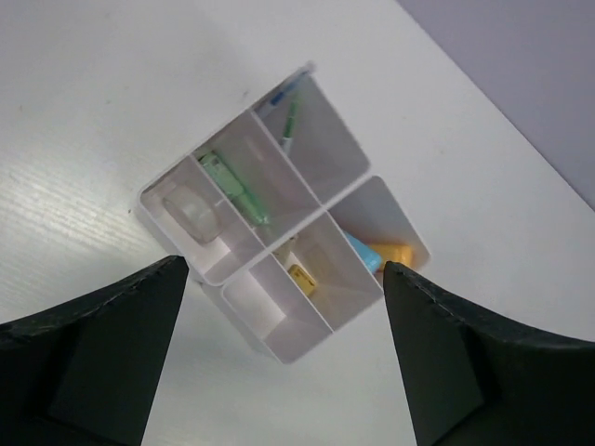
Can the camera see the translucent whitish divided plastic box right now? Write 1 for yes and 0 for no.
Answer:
1
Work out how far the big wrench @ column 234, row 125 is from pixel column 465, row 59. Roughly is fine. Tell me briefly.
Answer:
I don't see the big wrench anywhere in the frame.
